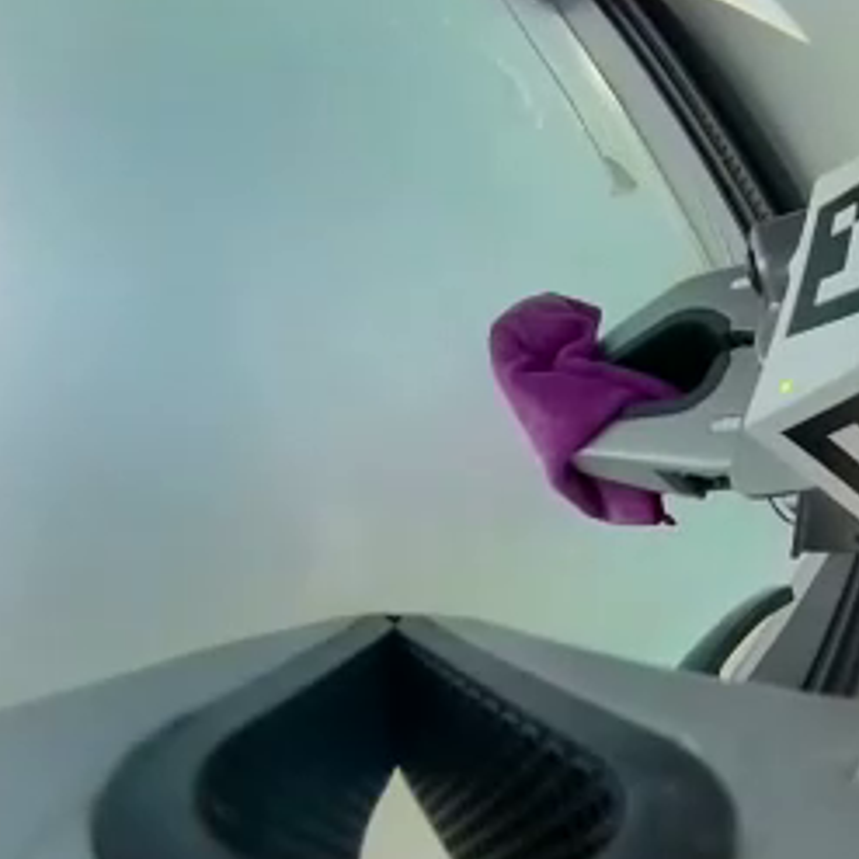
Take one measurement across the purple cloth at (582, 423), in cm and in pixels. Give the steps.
Actual span ≈ 5.3 cm
Edge pixels: (543, 462), (632, 374)
Apparent span = √((632 − 543)² + (462 − 374)²) = 125 px
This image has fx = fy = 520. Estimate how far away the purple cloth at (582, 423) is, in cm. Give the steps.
Depth = focal length × actual span / apparent span = 520 × 5.3 / 125 = 22.0 cm
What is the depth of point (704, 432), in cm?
16.7
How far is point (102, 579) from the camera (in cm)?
14.9
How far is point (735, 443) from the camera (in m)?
0.154
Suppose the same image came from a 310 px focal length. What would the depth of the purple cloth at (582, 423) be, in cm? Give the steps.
Depth = focal length × actual span / apparent span = 310 × 5.3 / 125 = 13.1 cm
